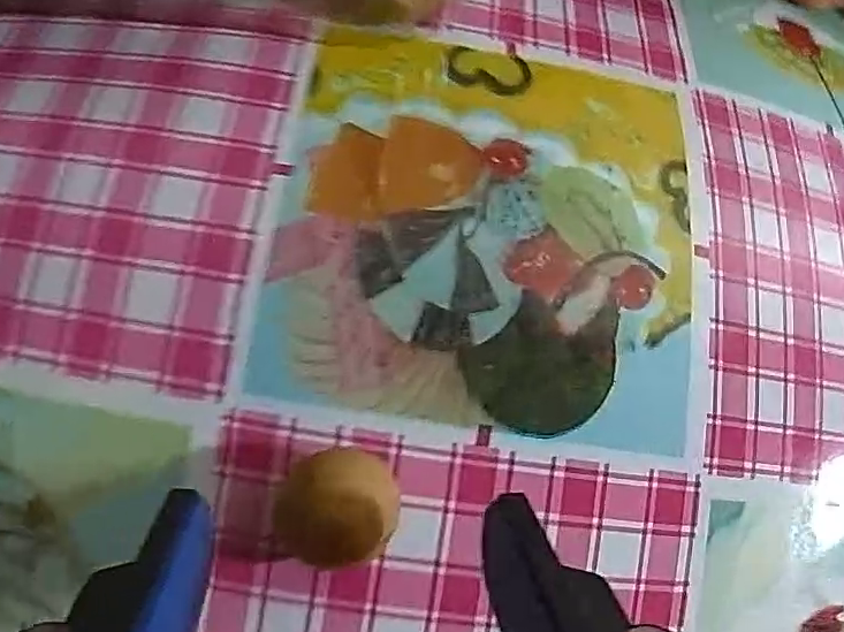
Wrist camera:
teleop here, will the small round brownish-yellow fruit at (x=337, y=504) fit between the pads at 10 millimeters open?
No.
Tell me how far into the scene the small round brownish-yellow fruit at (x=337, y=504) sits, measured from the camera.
0.14 meters.
